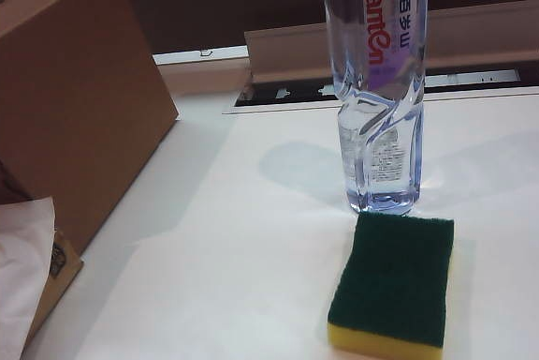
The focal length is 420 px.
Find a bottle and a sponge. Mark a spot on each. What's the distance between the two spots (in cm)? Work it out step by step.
Bottle: pixel (377, 37), depth: about 24.6 cm
Sponge: pixel (387, 307), depth: about 26.5 cm
Offset in the image plane: about 15.9 cm
Depth offset = 26.5 - 24.6 = 1.9 cm
Straight-line distance = sqrt(offset in the image plane^2 + depth offset^2) = sqrt(15.9^2 + 1.9^2) = 16.0 cm
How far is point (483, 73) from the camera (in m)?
0.49
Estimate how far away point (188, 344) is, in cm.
30.1
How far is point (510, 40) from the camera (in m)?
0.51
